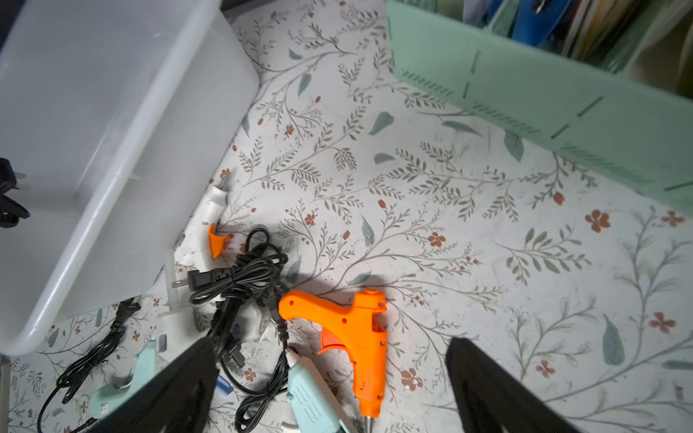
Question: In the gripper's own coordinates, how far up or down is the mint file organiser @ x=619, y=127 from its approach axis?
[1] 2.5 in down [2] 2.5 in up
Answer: [2]

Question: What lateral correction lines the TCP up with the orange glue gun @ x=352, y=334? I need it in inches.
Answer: 0.6 in to the right

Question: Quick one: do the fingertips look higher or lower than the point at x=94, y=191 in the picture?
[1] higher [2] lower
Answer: [2]

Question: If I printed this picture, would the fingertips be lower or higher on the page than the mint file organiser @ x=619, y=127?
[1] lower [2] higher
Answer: [1]

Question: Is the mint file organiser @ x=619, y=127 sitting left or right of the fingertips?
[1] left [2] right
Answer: [2]

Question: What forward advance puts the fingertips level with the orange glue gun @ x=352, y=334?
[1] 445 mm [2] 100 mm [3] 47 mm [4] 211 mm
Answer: [2]

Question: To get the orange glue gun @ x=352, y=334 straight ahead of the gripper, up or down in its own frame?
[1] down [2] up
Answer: [1]

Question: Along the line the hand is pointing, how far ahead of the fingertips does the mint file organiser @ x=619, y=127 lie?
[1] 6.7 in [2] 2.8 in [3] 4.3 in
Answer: [3]

